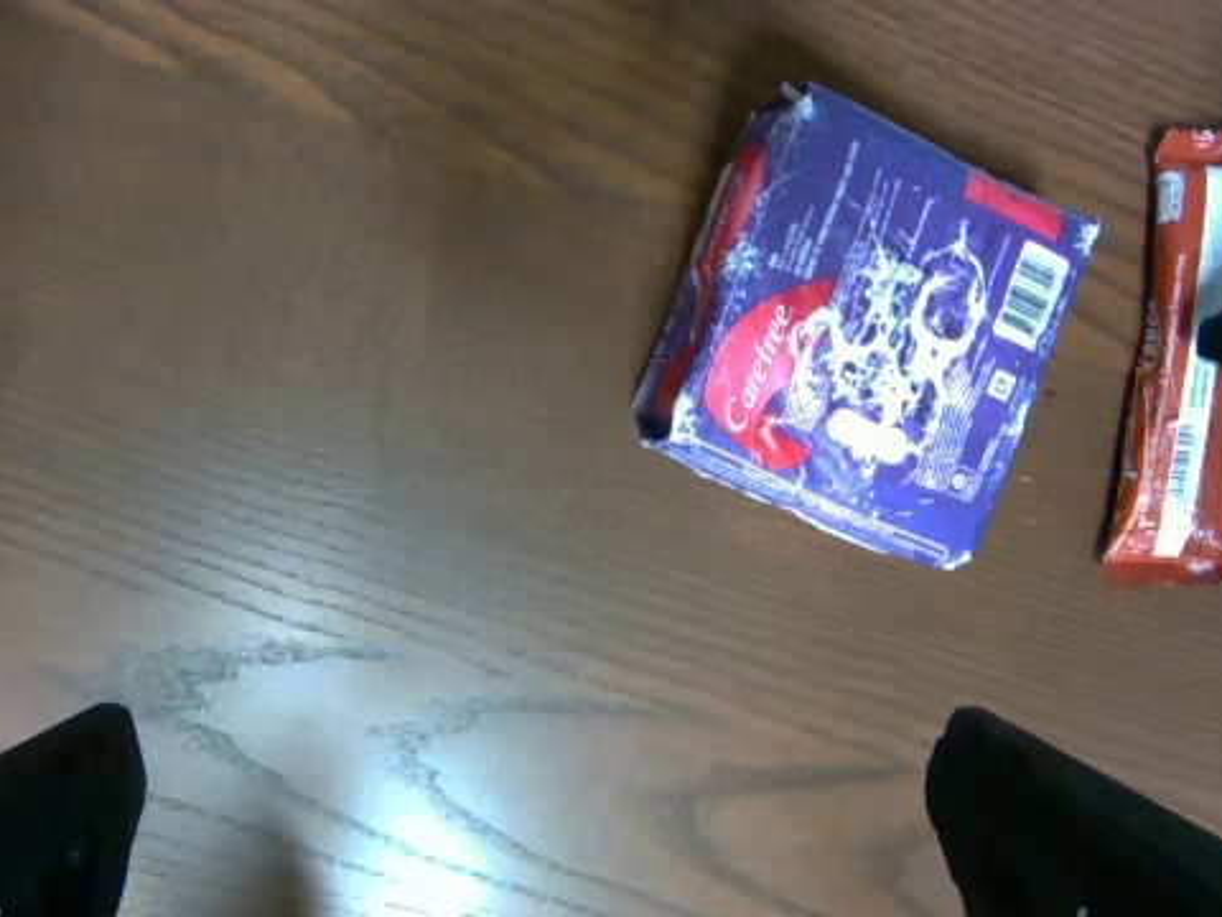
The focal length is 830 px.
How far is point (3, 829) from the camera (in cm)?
7.4
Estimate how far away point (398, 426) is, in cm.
30.5
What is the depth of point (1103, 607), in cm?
34.9
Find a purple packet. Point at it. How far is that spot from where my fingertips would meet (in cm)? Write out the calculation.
Where the fingertips would meet: pixel (526, 753), depth ~ 9.5 cm
Purple packet: pixel (841, 380), depth ~ 26.1 cm
Forward = object depth - fingertip depth = 26.1 - 9.5 = 16.6 cm
Right of the fingertips ~ 9.8 cm
Down from the fingertips ~ -5.9 cm
Straight-line distance = sqrt(forward**2 + right**2 + down**2) = sqrt(16.6**2 + 9.8**2 + (-5.9)**2) = 20.2 cm
